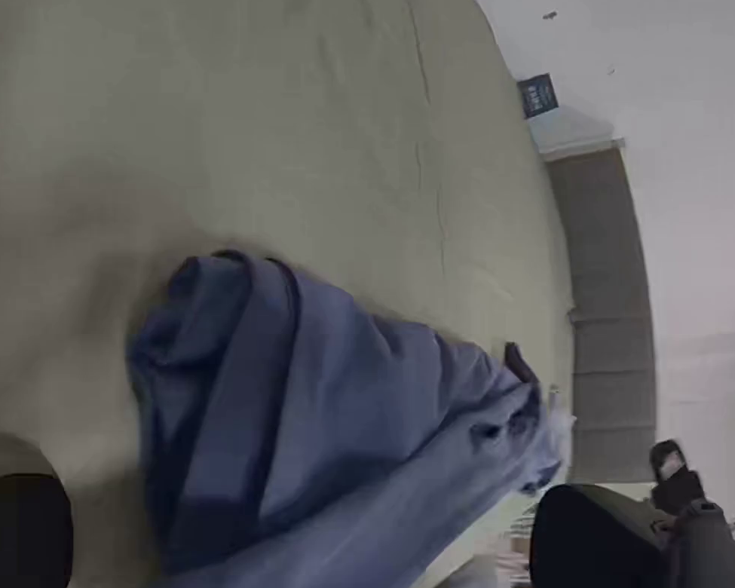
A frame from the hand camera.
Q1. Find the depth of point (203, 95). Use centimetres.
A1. 15.9 centimetres

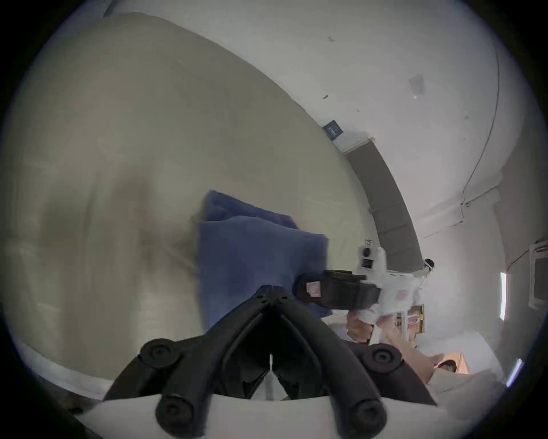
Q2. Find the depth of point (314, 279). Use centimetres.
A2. 20.3 centimetres

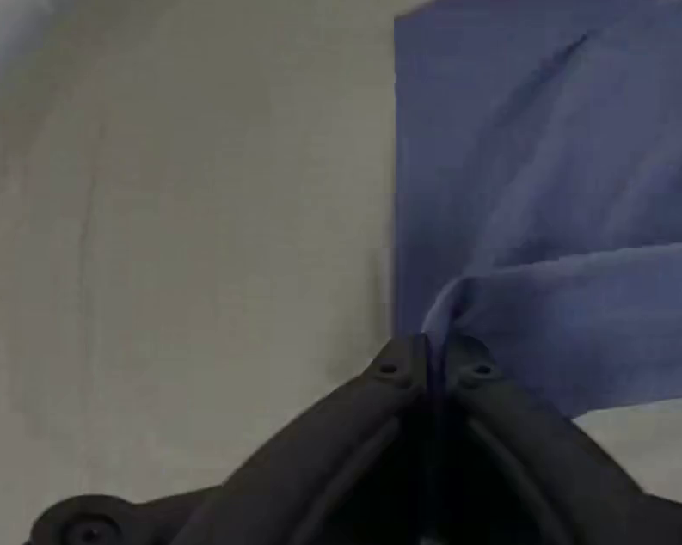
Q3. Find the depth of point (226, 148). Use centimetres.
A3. 36.9 centimetres

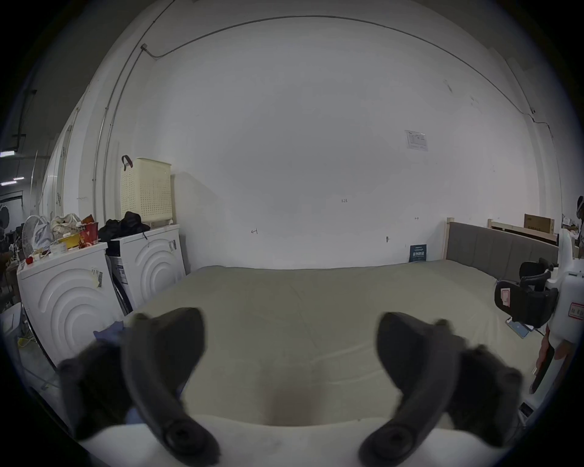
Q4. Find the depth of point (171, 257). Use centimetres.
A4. 102.8 centimetres

